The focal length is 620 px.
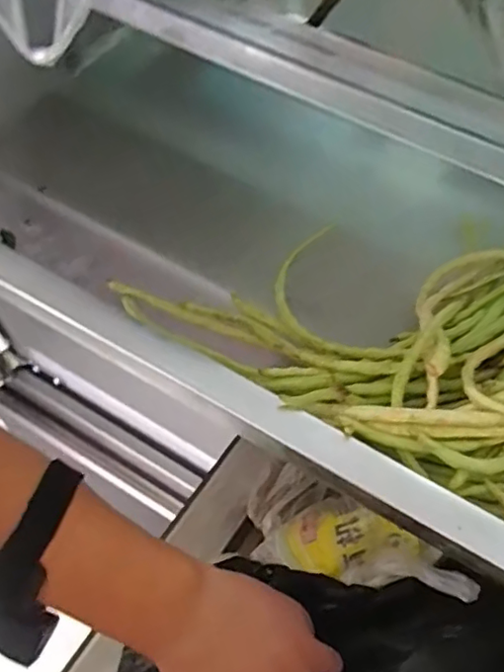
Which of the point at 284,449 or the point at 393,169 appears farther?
the point at 393,169

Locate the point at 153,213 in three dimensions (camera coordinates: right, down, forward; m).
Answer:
(-0.095, -0.115, 0.639)

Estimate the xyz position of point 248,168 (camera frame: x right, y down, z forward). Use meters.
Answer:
(-0.002, -0.166, 0.663)

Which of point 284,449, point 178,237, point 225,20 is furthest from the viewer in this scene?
point 178,237

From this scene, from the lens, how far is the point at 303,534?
514 mm

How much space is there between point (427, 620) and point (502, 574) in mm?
135

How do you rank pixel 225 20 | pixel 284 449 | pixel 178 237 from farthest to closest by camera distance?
pixel 178 237, pixel 284 449, pixel 225 20

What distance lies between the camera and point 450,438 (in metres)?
0.389

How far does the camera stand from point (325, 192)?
2.202 ft

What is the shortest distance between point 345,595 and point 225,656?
144mm

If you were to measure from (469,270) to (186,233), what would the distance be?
0.893 feet

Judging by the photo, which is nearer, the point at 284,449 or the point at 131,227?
the point at 284,449

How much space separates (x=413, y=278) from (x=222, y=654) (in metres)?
0.370

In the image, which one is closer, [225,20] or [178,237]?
[225,20]

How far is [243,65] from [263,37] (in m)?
0.023

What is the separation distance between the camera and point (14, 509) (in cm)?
33.6

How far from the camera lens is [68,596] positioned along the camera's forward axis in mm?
343

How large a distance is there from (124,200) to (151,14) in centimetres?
29.3

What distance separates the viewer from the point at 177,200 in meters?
0.635

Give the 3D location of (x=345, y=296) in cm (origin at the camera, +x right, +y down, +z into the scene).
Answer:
(8.8, -3.3, 58.1)

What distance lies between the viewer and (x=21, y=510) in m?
0.339

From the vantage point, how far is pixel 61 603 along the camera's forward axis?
0.345m

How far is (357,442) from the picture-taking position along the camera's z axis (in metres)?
0.391
